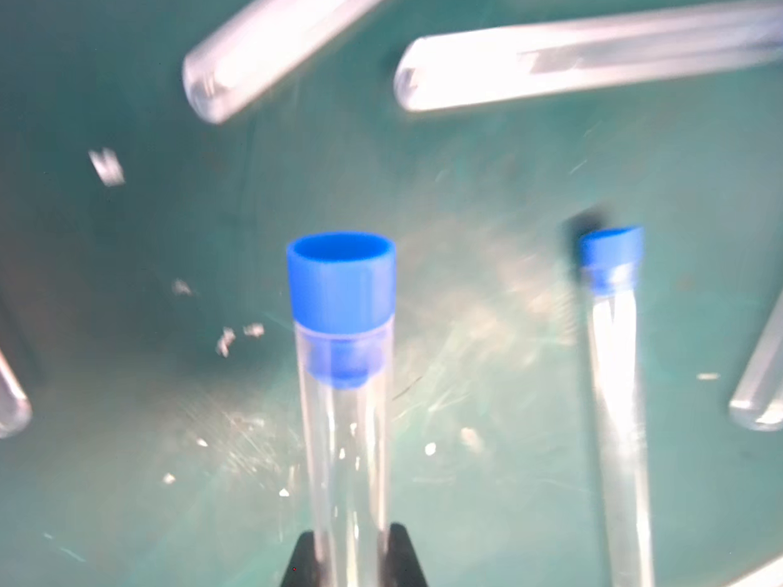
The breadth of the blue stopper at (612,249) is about 0.022 m.
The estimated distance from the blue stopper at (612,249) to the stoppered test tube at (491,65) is 0.072 m.
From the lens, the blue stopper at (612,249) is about 0.145 m away.
